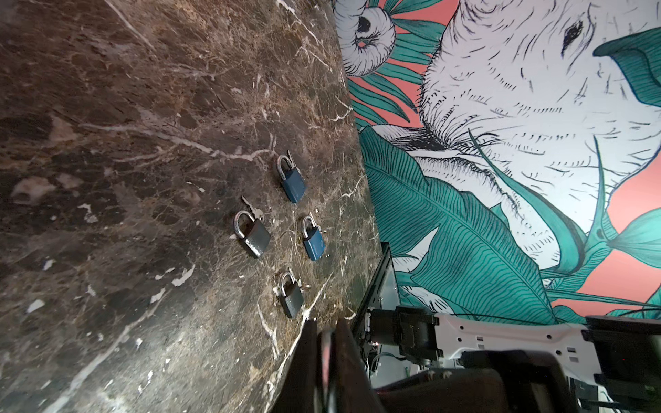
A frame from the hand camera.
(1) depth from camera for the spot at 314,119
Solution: Around 43.9 centimeters.
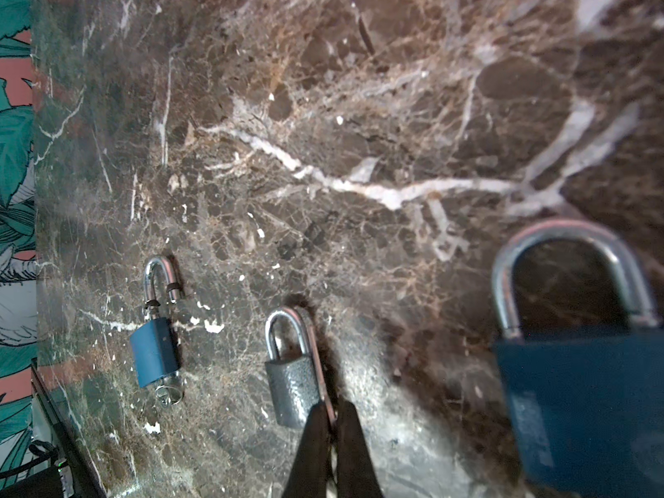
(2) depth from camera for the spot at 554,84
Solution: Around 8.0 centimeters.
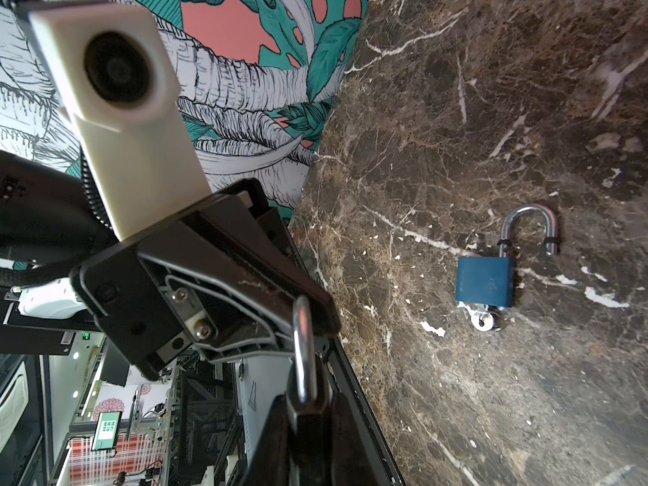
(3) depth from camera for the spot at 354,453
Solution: Around 6.4 centimeters.
